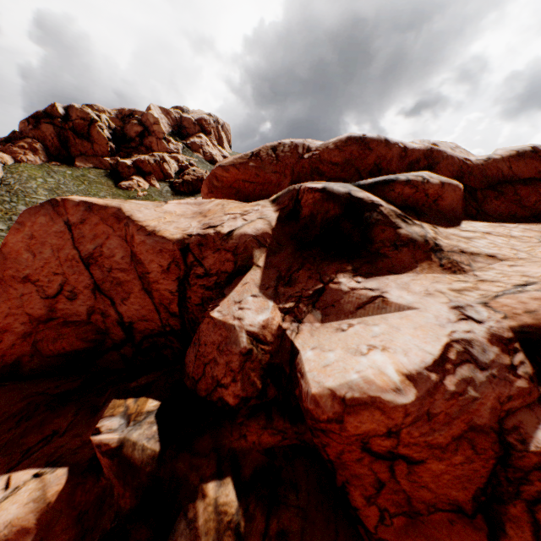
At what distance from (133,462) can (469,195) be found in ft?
79.8

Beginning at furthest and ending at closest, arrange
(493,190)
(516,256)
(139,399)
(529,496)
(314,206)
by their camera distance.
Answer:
(493,190) → (314,206) → (516,256) → (139,399) → (529,496)

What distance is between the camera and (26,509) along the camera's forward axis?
32.6 ft

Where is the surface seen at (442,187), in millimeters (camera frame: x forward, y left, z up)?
(17359, -11039, 5343)

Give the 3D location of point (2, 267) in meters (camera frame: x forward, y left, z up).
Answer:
(17.25, 17.12, 0.19)

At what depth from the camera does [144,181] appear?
57750 millimetres

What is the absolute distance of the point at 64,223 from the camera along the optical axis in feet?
57.9

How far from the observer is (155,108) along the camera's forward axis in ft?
237

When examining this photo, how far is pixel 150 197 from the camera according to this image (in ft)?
179

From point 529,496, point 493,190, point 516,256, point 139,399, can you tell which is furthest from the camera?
point 493,190

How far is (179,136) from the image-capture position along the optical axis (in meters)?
77.2

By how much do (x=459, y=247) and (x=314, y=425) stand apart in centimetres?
1135

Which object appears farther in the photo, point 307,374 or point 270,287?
point 270,287

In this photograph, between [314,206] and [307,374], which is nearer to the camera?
[307,374]

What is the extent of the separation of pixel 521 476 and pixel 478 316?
463cm

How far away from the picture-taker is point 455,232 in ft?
50.3

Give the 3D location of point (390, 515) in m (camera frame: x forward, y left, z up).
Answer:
(8.27, -3.66, -7.48)

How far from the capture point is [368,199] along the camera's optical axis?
1634 centimetres

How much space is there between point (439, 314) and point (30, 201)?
53.8 meters

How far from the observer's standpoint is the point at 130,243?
55.2 feet

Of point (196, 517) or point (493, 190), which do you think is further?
point (493, 190)

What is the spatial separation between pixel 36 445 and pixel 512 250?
23.9 metres

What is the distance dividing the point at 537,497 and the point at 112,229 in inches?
869
